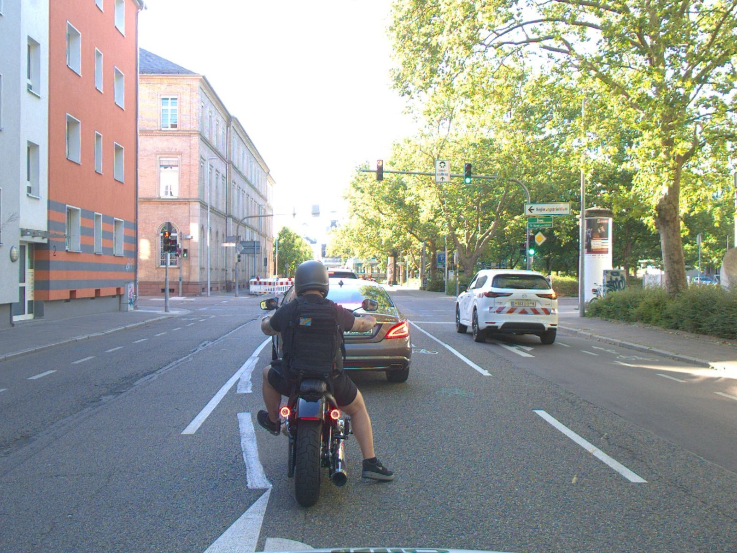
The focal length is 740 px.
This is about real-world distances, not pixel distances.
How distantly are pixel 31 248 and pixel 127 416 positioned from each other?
50.0 ft

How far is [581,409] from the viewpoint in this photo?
8.79 m

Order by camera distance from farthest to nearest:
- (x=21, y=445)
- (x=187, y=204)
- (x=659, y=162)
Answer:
(x=187, y=204), (x=659, y=162), (x=21, y=445)

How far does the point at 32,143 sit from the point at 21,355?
27.6 ft

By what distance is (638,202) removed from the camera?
22097 mm

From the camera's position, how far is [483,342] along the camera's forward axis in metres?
17.3

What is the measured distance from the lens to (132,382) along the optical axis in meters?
10.8

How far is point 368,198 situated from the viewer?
78008mm

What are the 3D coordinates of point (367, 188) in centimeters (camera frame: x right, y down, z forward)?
(-12, -844, 7489)

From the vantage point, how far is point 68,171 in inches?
908

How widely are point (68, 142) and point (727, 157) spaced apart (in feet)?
67.5

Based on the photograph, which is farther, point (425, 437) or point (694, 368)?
point (694, 368)

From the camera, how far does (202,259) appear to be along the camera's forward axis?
165ft

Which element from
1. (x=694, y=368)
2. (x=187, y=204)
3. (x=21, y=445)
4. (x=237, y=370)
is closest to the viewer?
(x=21, y=445)

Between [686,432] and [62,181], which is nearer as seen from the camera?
[686,432]

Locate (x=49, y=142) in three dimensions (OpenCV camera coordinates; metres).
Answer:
(-9.37, -3.76, 21.63)

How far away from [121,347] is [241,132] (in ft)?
168

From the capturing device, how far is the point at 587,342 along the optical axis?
18186 mm

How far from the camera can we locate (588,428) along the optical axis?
7.64 m

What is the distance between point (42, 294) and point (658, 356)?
16792 millimetres

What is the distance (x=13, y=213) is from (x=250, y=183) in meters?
55.1

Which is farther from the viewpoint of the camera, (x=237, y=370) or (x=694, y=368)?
(x=694, y=368)

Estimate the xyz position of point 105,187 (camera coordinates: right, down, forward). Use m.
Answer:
(-9.55, -3.06, 26.76)
